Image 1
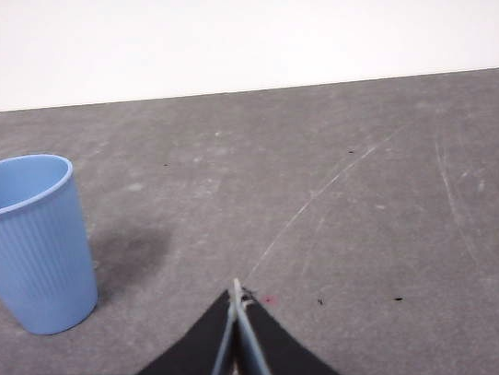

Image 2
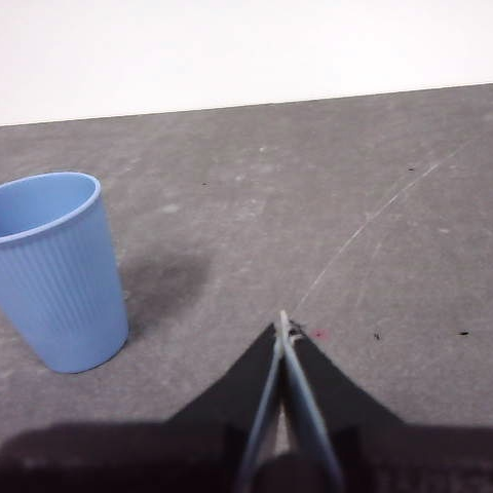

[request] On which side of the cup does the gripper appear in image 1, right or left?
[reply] Right
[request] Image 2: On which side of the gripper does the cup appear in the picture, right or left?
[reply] Left
